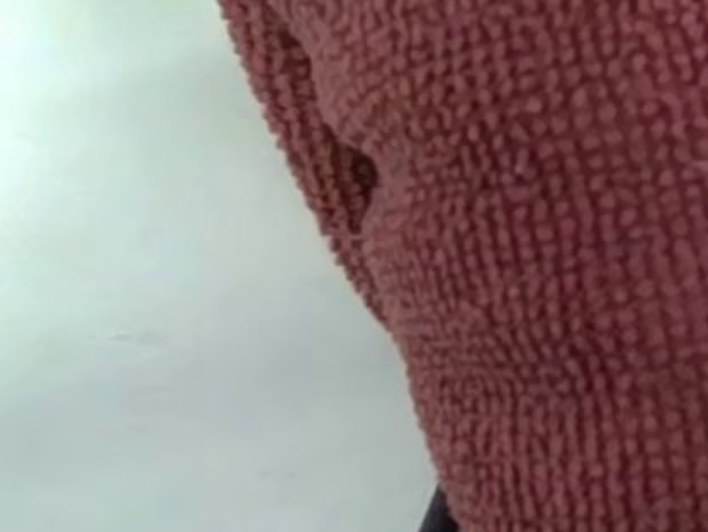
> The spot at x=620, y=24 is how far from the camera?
5.7 cm
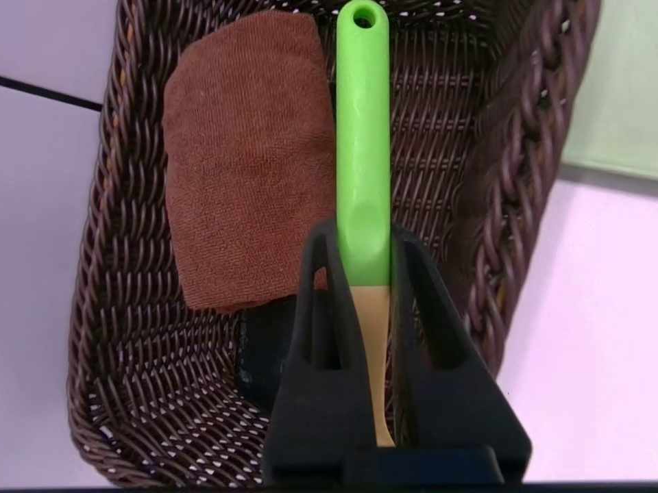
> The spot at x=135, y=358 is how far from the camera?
25.3 cm
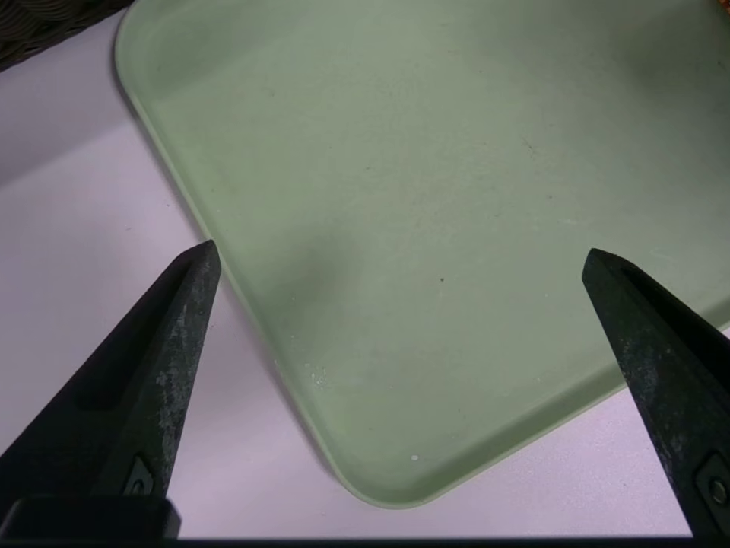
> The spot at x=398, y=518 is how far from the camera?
24.0 cm
